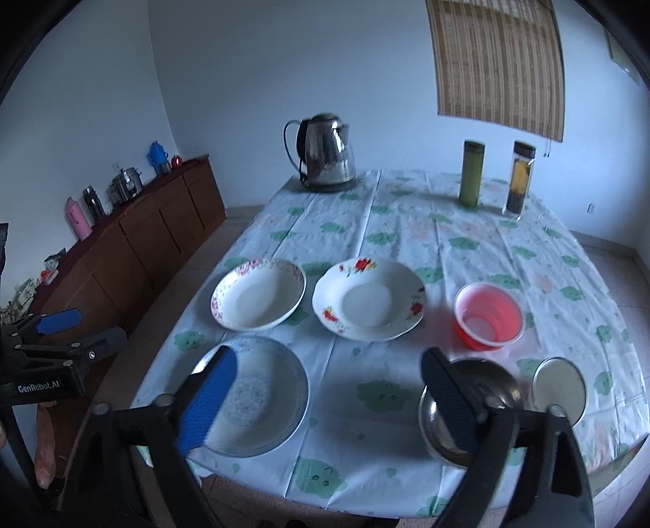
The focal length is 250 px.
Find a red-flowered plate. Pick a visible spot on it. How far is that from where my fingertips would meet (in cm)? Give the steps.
Where the fingertips would meet: pixel (329, 348), depth ≈ 12.9 cm
Red-flowered plate: pixel (370, 305), depth ≈ 39.4 cm
Ahead = object depth − fingertip depth = 39.4 − 12.9 = 26.5 cm
Right of the fingertips ≈ 6.7 cm
Down from the fingertips ≈ 0.4 cm
Total distance = √(ahead² + right² + down²) = √(26.5² + 6.7² + 0.4²) = 27.3 cm
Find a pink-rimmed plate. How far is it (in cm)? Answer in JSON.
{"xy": [258, 299], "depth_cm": 43.8}
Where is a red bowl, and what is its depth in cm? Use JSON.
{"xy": [490, 317], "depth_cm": 33.2}
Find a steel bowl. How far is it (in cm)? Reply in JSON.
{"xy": [500, 378], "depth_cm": 21.5}
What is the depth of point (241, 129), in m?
1.89
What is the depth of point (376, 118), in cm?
160.6
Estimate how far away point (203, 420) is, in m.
0.08
